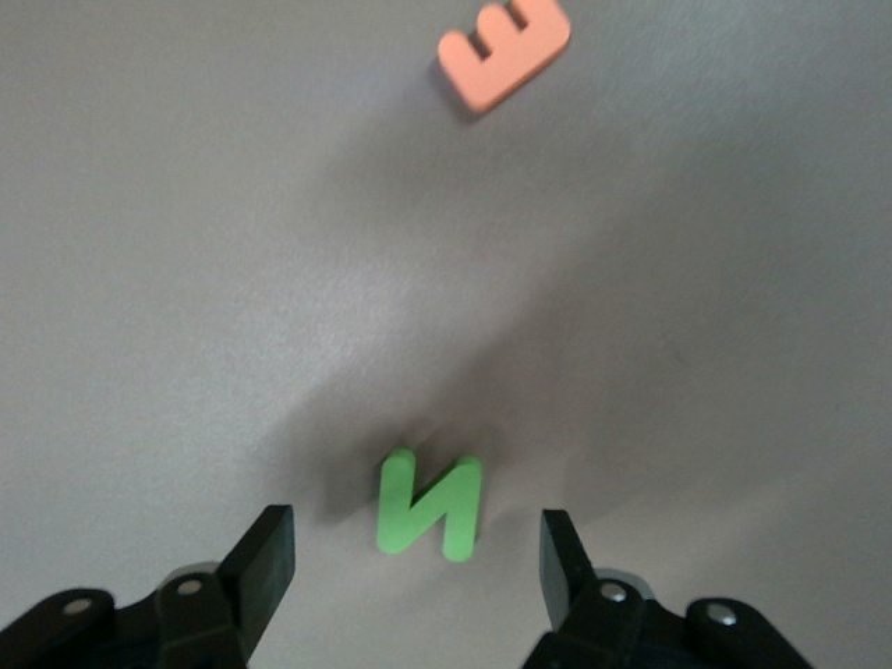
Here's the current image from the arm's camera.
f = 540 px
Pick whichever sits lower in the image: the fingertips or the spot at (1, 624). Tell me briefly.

In the image, the spot at (1, 624) appears lower than the fingertips.

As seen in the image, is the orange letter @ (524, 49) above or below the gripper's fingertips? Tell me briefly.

The orange letter @ (524, 49) appears above the gripper's fingertips in the image.

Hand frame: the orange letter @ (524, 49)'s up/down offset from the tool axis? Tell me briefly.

The orange letter @ (524, 49) is 139 millimeters up.

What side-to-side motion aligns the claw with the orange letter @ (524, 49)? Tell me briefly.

Roughly 30 millimeters right for the orange letter @ (524, 49).

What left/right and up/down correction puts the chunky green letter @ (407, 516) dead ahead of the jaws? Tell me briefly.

3 millimeters left and 9 millimeters up should do it.

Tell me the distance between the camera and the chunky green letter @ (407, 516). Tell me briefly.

Depth: 163 millimeters.

